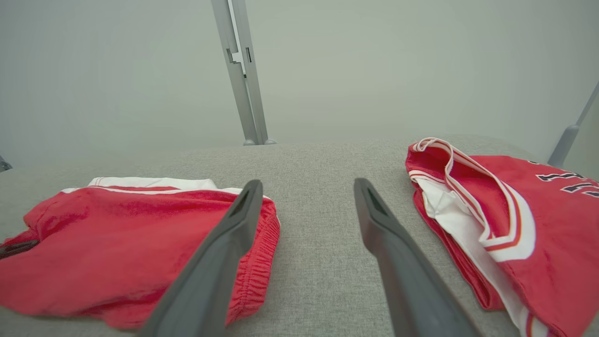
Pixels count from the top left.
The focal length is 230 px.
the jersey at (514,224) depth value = 7.1 inches
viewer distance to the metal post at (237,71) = 24.7 inches
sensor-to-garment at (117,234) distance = 8.1 inches
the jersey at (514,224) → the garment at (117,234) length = 13.5 inches
